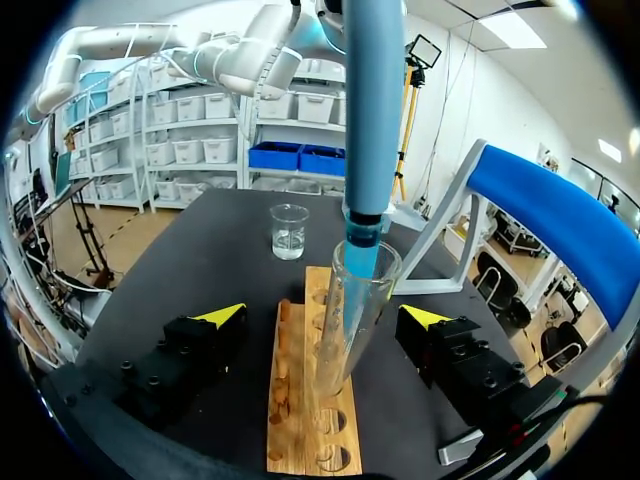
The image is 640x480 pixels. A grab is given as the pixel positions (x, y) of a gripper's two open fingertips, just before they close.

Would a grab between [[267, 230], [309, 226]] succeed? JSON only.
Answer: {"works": true}

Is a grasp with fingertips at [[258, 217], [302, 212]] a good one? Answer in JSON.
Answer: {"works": false, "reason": "misses"}

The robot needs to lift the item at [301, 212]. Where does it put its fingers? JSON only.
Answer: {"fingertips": [[264, 226], [313, 228]]}

